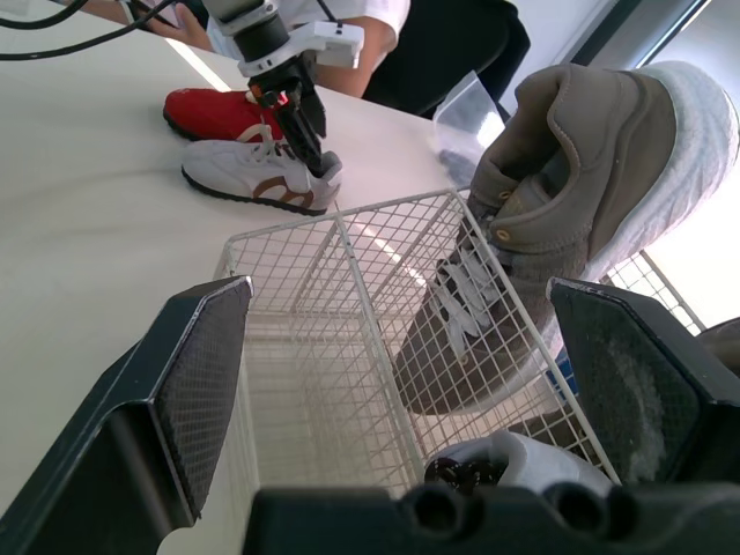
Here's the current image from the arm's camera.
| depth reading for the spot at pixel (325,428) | 35.3 cm |
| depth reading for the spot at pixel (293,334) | 39.6 cm |
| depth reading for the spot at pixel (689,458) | 6.1 cm |
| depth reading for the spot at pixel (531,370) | 30.7 cm |
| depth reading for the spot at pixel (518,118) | 25.3 cm |
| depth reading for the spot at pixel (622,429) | 7.4 cm |
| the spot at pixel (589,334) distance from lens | 8.5 cm |
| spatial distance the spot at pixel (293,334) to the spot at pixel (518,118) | 25.1 cm |
